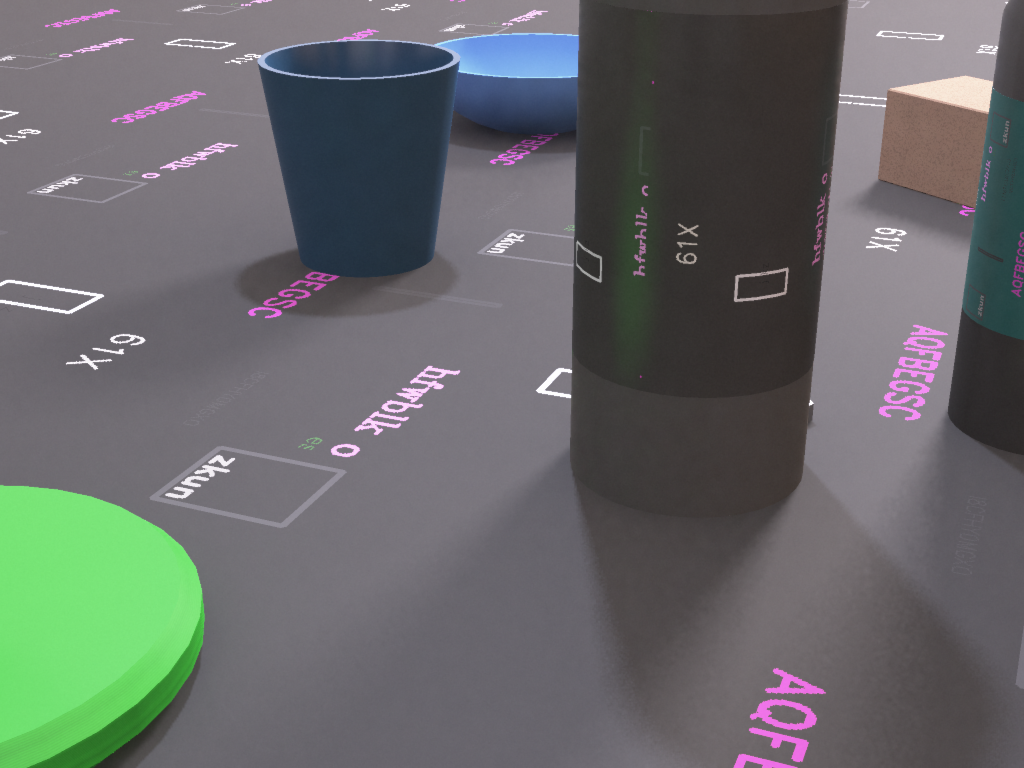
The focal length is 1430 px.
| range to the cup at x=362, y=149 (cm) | 60.2 |
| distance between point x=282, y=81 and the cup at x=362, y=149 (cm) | 4.3 |
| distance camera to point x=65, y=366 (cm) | 54.1 |
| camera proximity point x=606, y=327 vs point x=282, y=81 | point x=606, y=327 |
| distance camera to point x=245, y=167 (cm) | 80.0 |
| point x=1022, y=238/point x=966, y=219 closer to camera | point x=1022, y=238 |
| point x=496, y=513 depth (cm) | 43.8 |
